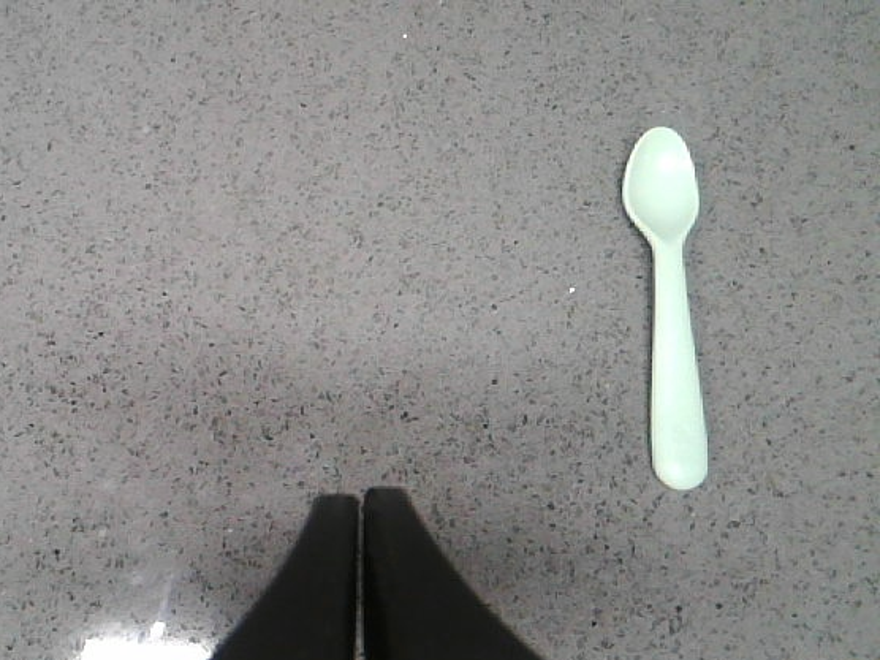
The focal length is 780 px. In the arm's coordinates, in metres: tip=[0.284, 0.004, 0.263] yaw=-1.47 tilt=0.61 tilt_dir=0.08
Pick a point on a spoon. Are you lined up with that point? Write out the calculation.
Spoon: pixel (660, 178)
Going straight down, the gripper lands at: (337, 533)
Gap right in the image ~ 0.139 m
Gap up in the image ~ 0.155 m
Image right, in the arm's axes = (cos(yaw), sin(yaw)) = (cos(-1.47), sin(-1.47)) = (0.101, -0.995)
Image up, in the arm's axes = (-sin(yaw), cos(yaw)) = (0.995, 0.101)
Move = gap right * image right + gap up * image up = 0.139 * (0.101, -0.995) + 0.155 * (0.995, 0.101) = (0.168, -0.123) m
Target = tip + move = (0.284, 0.004) + (0.168, -0.123) = (0.452, -0.119) m
Distance to move = sqrt(0.168**2 + (-0.123)**2) = 0.208 m
Lined up (within 0.02 m)? 0.208 >= 0.02, so no
